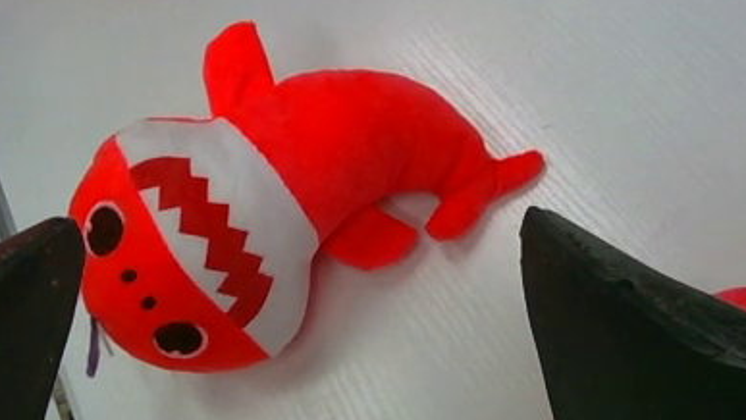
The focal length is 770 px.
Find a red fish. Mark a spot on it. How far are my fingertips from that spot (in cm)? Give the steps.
Where the fingertips would meet: at (299, 231), depth ~ 14.9 cm
Red fish: at (209, 214), depth ~ 30.8 cm
Forward = object depth - fingertip depth = 30.8 - 14.9 = 15.9 cm
Right of the fingertips ~ -4.2 cm
Down from the fingertips ~ 1.4 cm
Total distance = sqrt(forward**2 + right**2 + down**2) = sqrt(15.9**2 + (-4.2)**2 + 1.4**2) = 16.5 cm
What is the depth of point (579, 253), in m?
0.115
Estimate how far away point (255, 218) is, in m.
0.312
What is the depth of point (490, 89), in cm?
38.3
